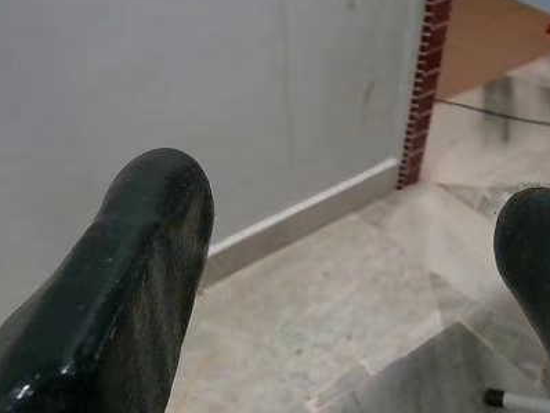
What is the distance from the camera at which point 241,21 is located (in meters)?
0.81

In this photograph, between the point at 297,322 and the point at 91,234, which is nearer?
the point at 91,234

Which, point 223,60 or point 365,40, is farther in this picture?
point 365,40

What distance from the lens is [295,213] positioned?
3.675 feet

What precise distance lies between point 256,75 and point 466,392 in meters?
0.63

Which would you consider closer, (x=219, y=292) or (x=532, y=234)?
(x=532, y=234)

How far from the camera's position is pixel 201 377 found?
97.3 centimetres

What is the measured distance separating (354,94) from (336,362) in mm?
480

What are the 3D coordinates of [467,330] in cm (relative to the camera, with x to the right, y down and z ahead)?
(35.2, 22.7, 101.8)

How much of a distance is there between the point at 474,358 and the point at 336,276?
0.960 feet

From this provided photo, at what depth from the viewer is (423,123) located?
117.5cm

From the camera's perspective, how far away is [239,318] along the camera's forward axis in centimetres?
104.9

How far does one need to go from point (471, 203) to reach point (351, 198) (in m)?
0.28

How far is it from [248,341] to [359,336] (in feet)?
0.65

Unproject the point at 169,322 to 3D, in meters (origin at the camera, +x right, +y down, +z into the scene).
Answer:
(-0.015, 0.016, 0.082)

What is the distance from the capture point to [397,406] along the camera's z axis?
0.93 m

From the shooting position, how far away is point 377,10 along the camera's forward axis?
0.94 metres

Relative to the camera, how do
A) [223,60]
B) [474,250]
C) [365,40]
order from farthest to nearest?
1. [474,250]
2. [365,40]
3. [223,60]

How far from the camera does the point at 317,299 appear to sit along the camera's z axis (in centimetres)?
107.2

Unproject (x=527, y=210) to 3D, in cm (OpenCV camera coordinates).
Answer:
(4.4, 0.1, 9.5)

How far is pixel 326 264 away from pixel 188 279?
41.30 inches

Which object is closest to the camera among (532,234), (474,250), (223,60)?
(532,234)

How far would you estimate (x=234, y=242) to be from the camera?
106.9 cm
